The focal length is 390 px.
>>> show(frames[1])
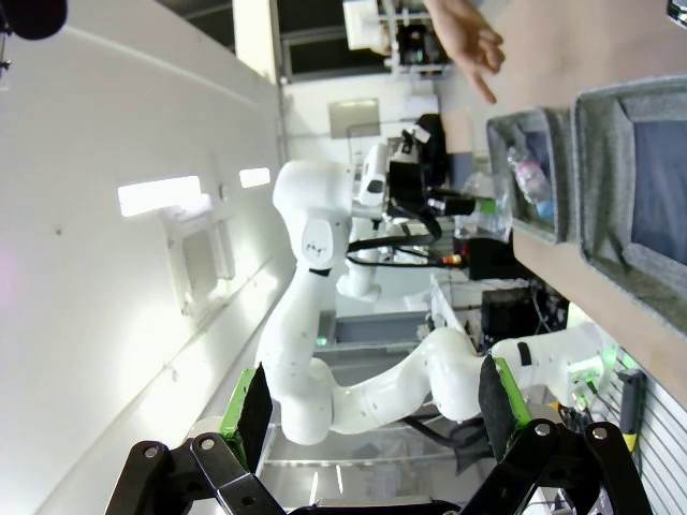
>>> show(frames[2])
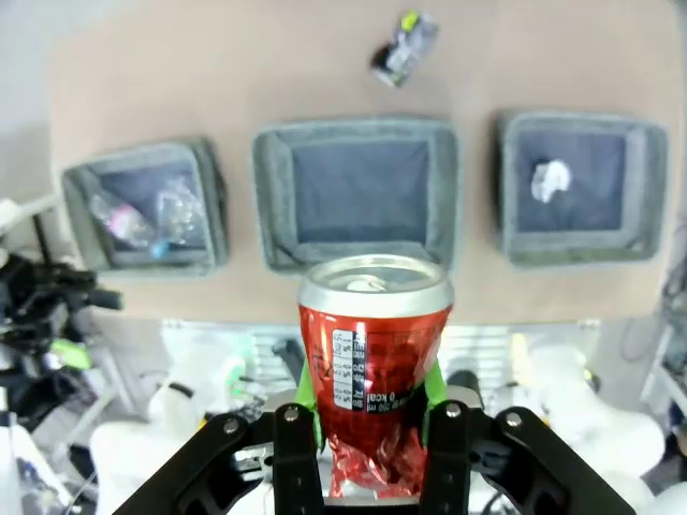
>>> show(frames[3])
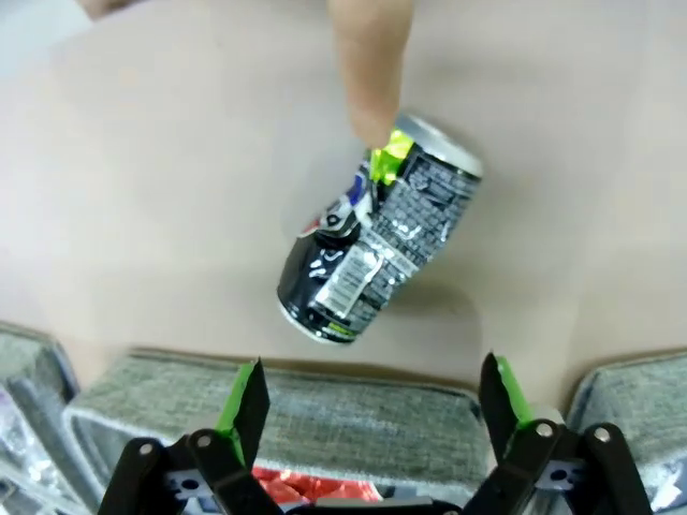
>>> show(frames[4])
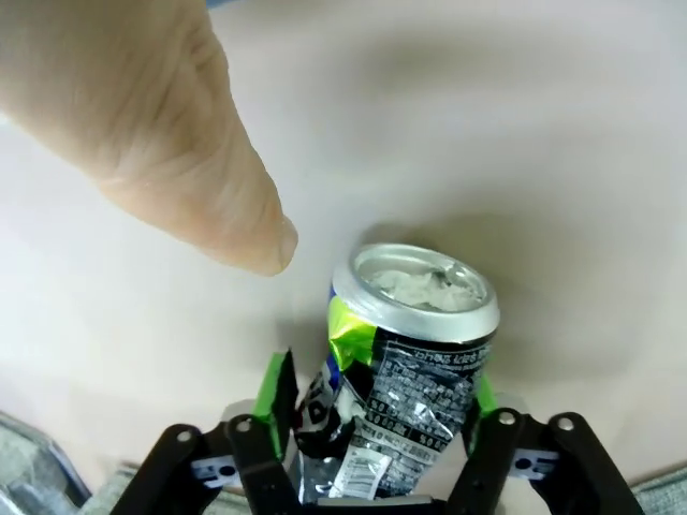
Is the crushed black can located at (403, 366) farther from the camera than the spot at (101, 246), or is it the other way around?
Between the crushed black can located at (403, 366) and the spot at (101, 246), the one lying at greater depth is the spot at (101, 246).
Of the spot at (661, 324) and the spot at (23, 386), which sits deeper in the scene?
Comparing the spot at (23, 386) and the spot at (661, 324), the more distant object is the spot at (23, 386).
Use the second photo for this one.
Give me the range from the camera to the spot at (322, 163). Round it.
From the lens, the spot at (322, 163) is about 2 ft away.
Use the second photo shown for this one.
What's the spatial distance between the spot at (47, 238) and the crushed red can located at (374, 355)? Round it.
The actual distance between the spot at (47, 238) and the crushed red can located at (374, 355) is close to 7 ft.
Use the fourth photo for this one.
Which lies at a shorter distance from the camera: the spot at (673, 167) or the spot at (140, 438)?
Of the spot at (673, 167) and the spot at (140, 438), the shallower in depth is the spot at (673, 167).
